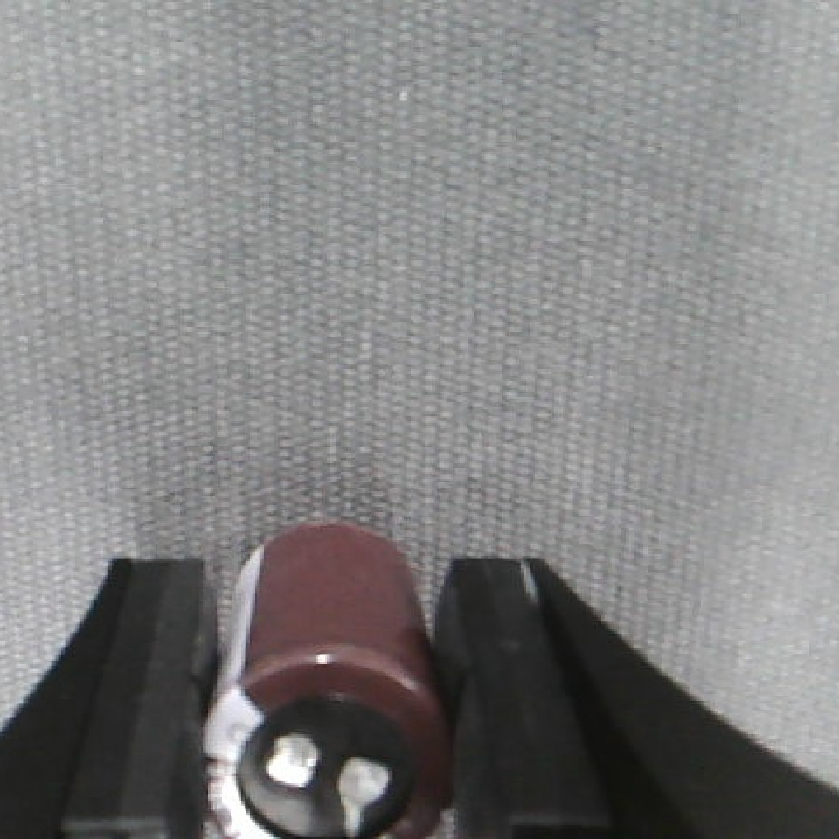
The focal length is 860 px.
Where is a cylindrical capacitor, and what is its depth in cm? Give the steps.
Position in the image: (329, 743)
Edge pixels: (219, 680), (436, 680)
Size in pixels = 436 - 219 = 217 px
True size: about 2.3 cm
Depth = focal length * true size / size in pixels = 860 * 2.3 / 217 = 9.1 cm
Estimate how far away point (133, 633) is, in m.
0.09
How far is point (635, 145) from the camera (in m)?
0.12
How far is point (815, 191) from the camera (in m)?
0.12
